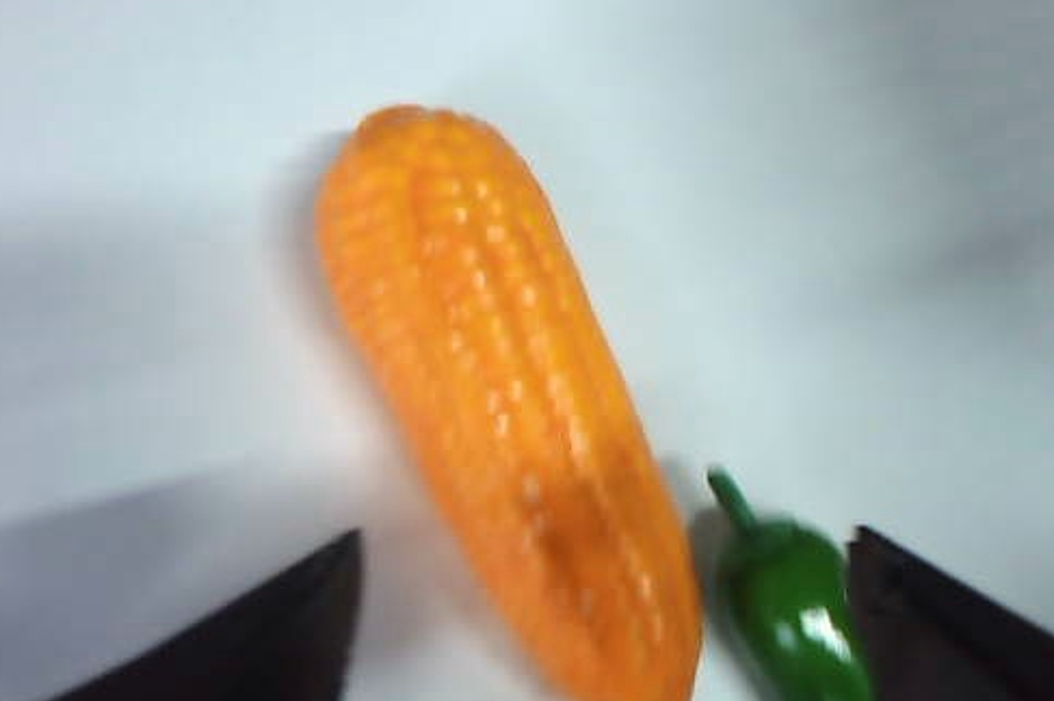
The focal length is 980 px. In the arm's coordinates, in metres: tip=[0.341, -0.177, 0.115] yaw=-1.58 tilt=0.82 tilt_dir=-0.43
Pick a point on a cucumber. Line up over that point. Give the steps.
Cucumber: at (817, 678)
Where the gripper would land: (435, 634)
Gap right in the image ≈ 0.074 m
Gap up in the image ≈ -0.010 m
Image right, in the arm's axes = (cos(yaw), sin(yaw)) = (cos(-1.58), sin(-1.58)) = (-0.009, -1.000)
Image up, in the arm's axes = (-sin(yaw), cos(yaw)) = (1.000, -0.009)
Move = gap right × image right + gap up × image up = 0.074 × (-0.009, -1.000) + (-0.010) × (1.000, -0.009) = (-0.011, -0.074) m
Goal = tip + move = (0.341, -0.177) + (-0.011, -0.074) = (0.330, -0.251) m
Length of the move = √((-0.011)² + (-0.074)²) = 0.075 m
Lined up already (within 0.02 m)? 0.075 ≥ 0.02, so no
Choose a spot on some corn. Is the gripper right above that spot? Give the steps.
Corn: at (503, 494)
Where the gripper would land: (435, 634)
Gap right in the image ≈ 0.003 m
Gap up in the image ≈ 0.022 m
Image right, in the arm's axes = (cos(yaw), sin(yaw)) = (cos(-1.58), sin(-1.58)) = (-0.009, -1.000)
Image up, in the arm's axes = (-sin(yaw), cos(yaw)) = (1.000, -0.009)
Move = gap right × image right + gap up × image up = 0.003 × (-0.009, -1.000) + 0.022 × (1.000, -0.009) = (0.022, -0.003) m
Goal = tip + move = (0.341, -0.177) + (0.022, -0.003) = (0.363, -0.180) m
Length of the move = √(0.022² + (-0.003)²) = 0.022 m
Lined up (within 0.02 m)? 0.022 ≥ 0.02, so no
